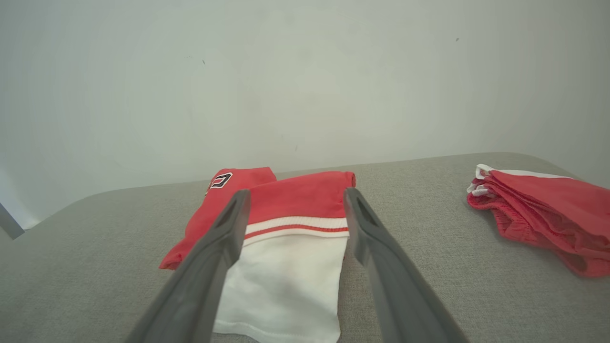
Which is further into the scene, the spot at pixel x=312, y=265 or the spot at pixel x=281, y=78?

The spot at pixel x=281, y=78

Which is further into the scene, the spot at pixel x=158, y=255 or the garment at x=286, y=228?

The spot at pixel x=158, y=255

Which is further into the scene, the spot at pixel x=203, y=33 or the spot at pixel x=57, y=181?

The spot at pixel x=57, y=181

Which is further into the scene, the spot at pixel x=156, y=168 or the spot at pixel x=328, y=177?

The spot at pixel x=156, y=168

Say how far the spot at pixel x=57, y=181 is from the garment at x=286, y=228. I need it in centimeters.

104.9 centimetres

